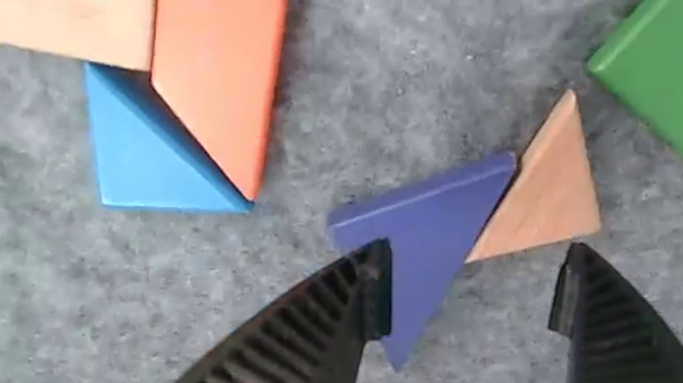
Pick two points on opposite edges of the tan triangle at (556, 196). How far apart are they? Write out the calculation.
Actual size ~ 2.3 cm
Opposite edges: (517, 175), (600, 220)
Size in pixels = sqrt((600 - 517)**2 + (220 - 175)**2) = 94 px
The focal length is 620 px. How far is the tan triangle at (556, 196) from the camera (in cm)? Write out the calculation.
Depth = focal length * actual size / size in pixels = 620 * 2.3 / 94 = 15.2 cm
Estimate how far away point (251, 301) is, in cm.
16.7
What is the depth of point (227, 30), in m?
0.134
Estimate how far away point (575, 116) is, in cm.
14.1
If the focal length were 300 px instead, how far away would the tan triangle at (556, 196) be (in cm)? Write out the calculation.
Depth = focal length * actual size / size in pixels = 300 * 2.3 / 94 = 7.3 cm
